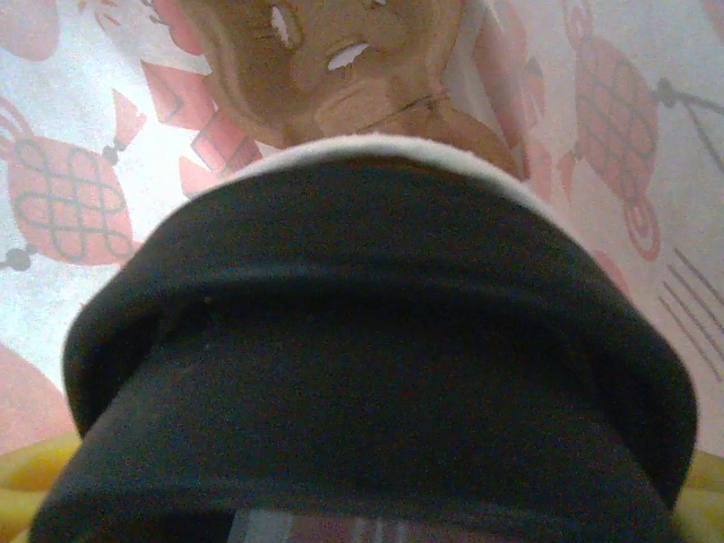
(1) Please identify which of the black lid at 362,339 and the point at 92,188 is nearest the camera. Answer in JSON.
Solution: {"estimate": "black lid at 362,339"}
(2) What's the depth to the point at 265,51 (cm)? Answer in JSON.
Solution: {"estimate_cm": 21.3}
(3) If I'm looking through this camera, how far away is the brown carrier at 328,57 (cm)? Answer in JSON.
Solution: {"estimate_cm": 21.4}
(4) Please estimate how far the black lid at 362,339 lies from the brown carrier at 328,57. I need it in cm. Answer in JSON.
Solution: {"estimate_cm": 19.7}
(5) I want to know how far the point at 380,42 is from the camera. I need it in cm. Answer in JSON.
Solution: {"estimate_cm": 20.9}
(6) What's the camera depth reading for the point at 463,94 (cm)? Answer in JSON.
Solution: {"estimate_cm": 21.6}
